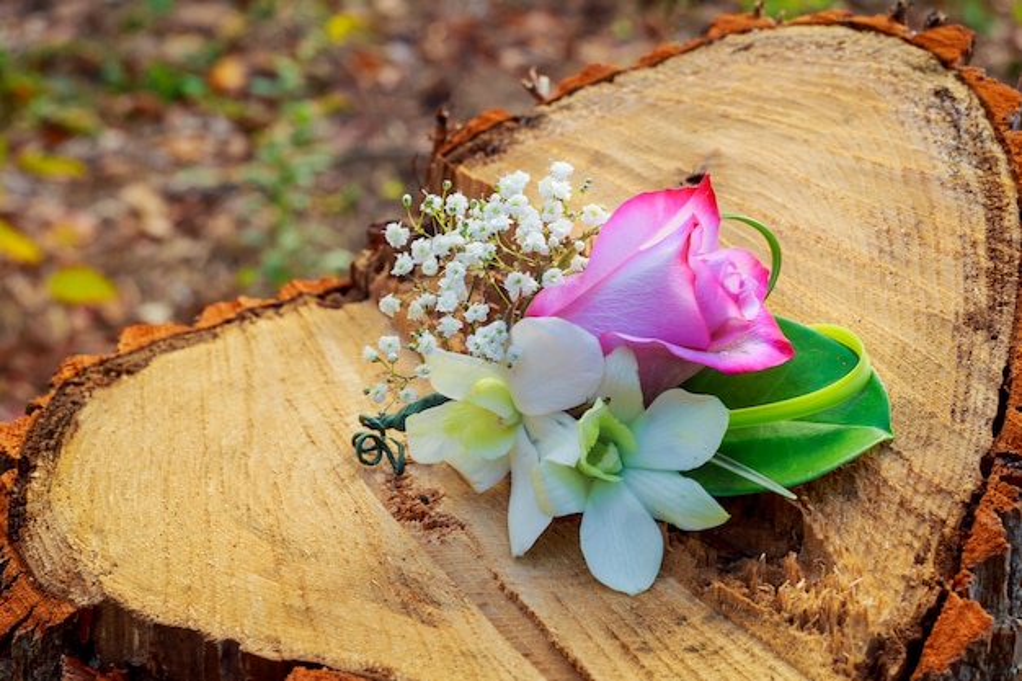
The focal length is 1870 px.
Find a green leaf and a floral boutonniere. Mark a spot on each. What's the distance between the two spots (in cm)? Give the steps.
Green leaf: pixel (800, 430), depth ≈ 43.2 cm
Floral boutonniere: pixel (609, 368), depth ≈ 42.4 cm
Gap across the image ≈ 4.7 cm
Depth gap = 43.2 - 42.4 = 0.8 cm
Straight-line distance = √(gap across the image² + depth gap²) = √(4.7² + 0.8²) = 4.8 cm
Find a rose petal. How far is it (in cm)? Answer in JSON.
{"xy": [644, 299], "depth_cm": 42.5}
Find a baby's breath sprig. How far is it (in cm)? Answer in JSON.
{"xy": [477, 270], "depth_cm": 43.4}
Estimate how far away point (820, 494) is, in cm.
42.5
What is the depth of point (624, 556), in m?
0.415
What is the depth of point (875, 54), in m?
0.522
